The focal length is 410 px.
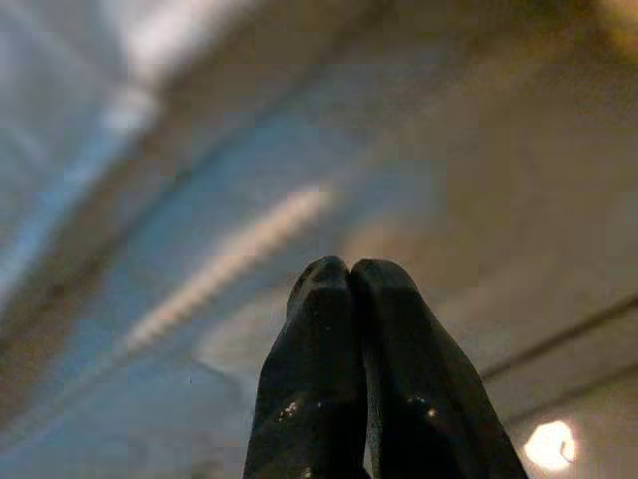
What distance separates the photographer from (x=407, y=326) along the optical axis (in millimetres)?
68

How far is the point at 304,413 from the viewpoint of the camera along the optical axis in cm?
5.7

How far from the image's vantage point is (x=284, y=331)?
2.85 inches

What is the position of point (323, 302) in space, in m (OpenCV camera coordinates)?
(0.001, 0.012, 0.072)

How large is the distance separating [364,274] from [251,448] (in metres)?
0.039

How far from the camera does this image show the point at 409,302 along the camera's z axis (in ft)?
0.239

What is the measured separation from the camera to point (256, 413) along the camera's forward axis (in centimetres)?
6.1

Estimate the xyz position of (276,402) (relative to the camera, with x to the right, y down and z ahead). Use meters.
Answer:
(-0.007, 0.025, 0.060)

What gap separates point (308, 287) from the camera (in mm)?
79

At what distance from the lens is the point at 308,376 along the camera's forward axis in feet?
0.198

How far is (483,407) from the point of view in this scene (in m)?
0.061

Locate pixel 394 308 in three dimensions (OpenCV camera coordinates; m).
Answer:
(0.013, 0.013, 0.071)

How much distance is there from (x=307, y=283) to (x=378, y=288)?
0.59 inches

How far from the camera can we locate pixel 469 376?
0.213 ft
